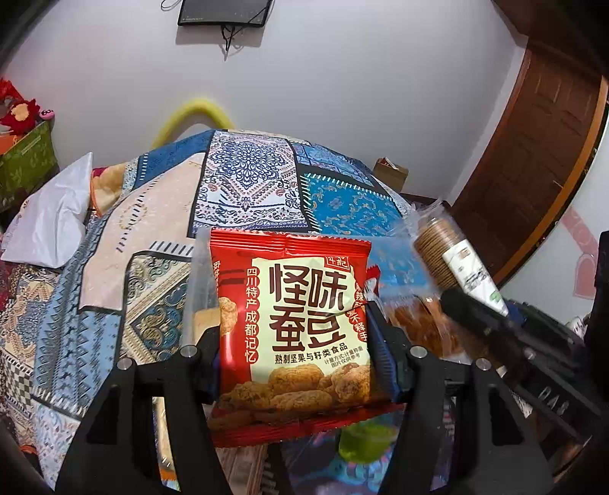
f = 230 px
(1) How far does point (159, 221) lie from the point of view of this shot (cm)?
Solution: Roughly 27.6 cm from the viewpoint.
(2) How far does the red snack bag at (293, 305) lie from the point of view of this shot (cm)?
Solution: Roughly 9.4 cm from the viewpoint.
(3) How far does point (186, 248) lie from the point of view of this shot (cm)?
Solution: Roughly 27.2 cm from the viewpoint.
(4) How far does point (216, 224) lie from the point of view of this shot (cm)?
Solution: Roughly 31.0 cm from the viewpoint.
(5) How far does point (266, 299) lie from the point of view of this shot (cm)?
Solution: Roughly 9.2 cm from the viewpoint.
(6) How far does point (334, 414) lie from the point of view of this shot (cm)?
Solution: Roughly 7.7 cm from the viewpoint.
